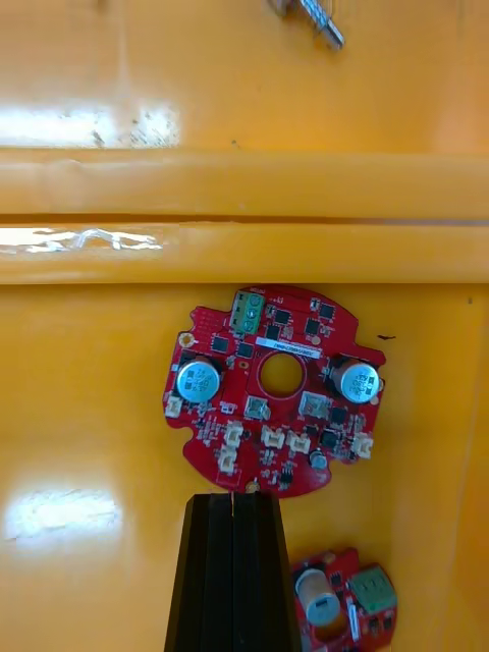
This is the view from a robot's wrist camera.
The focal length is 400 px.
Q1. Estimate how far the silver-topped capacitor near 198,379 lies from the round red circuit board near 234,431 in the physical scene. Give it in cm. Answer in JSON.
A1. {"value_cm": 3.1}

Q2. Jaw opening for the silver-topped capacitor near 198,379 (cm)? Answer in JSON.
A2. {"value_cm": 1.7}

Q3. Tell me the distance from the camera to the round red circuit board near 234,431. Give it in cm. Answer in JSON.
A3. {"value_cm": 16.4}

